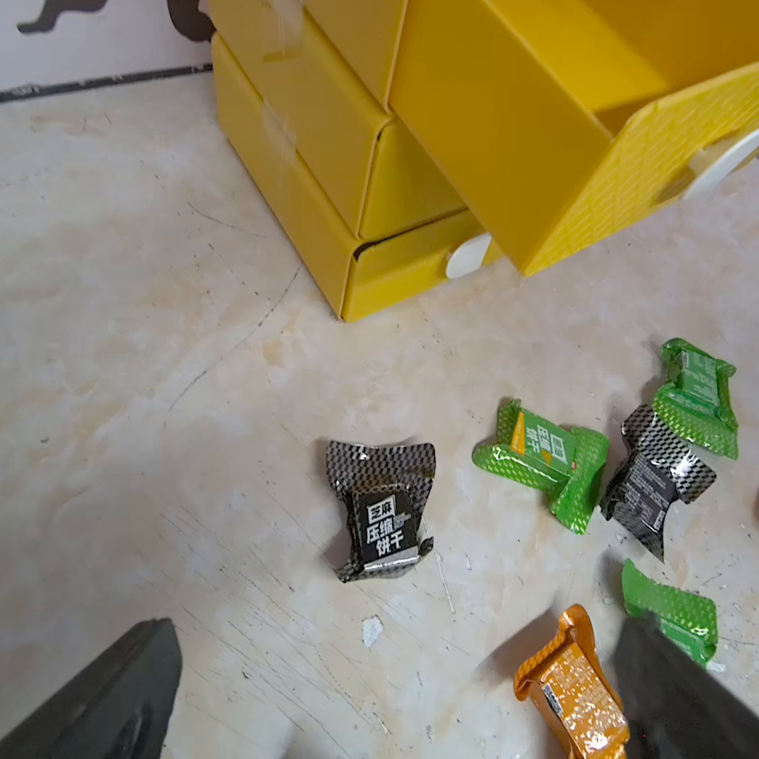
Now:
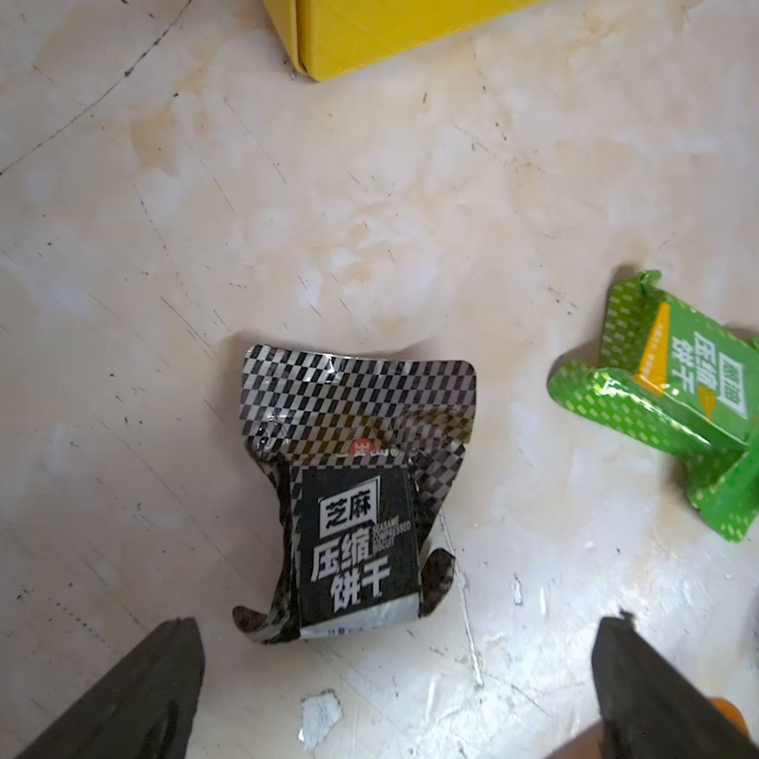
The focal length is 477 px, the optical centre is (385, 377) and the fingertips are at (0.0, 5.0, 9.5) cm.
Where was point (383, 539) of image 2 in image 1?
[398, 523]
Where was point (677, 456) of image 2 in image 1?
[543, 490]
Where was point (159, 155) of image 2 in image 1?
[276, 360]
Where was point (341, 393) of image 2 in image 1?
[371, 462]
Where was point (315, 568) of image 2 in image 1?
[368, 537]
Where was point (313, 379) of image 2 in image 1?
[357, 456]
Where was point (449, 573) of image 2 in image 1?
[432, 548]
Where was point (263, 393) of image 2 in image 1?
[335, 463]
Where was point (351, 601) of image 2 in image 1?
[386, 551]
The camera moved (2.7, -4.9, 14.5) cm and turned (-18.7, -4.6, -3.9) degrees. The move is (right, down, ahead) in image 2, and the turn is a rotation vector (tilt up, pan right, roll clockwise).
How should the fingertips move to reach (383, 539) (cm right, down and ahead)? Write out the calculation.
Match in image 1: (398, 523)
Lens distortion: small
Corrected for the turn = (398, 523) rotated by (18.7, 4.6, 3.9) degrees = (431, 365)
Disparity in y = 365 - 539 = -174 px
Pixels from centre = 365 - 377 = -12 px
Depth = (focal length * move down - pixels from centre * move ahead) / disparity = (477 * (-4.9) - (-12) * 14.5) / (-174) = (-2337.3 - (-174)) / (-174) = -2163.3 / (-174) = 12.4 cm
Right of the camera ~ -0.1 cm
Down from the camera ~ 4.0 cm
From the fingertips = (right, down, depth) - fingertips = (-0.1, 4.0, 12.4) - (0.0, 5.0, 9.5) = (-0.1, -1.0, 2.9) cm
Between the fingers? no
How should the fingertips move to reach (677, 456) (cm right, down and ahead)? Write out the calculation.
Match in image 1: (543, 490)
Lens distortion: small
Corrected for the turn = (543, 490) rotated by (18.7, 4.6, 3.9) degrees = (579, 345)
Disparity in y = 345 - 456 = -111 px
Pixels from centre = 345 - 377 = -32 px
Depth = (focal length * move down - pixels from centre * move ahead) / disparity = (477 * (-4.9) - (-32) * 14.5) / (-111) = (-2337.3 - (-464)) / (-111) = -1873.3 / (-111) = 16.9 cm
Right of the camera ~ 10.3 cm
Down from the camera ~ 2.6 cm
From the fingertips = (right, down, depth) - fingertips = (10.3, 2.6, 16.9) - (0.0, 5.0, 9.5) = (10.3, -2.4, 7.4) cm
Between the fingers? no
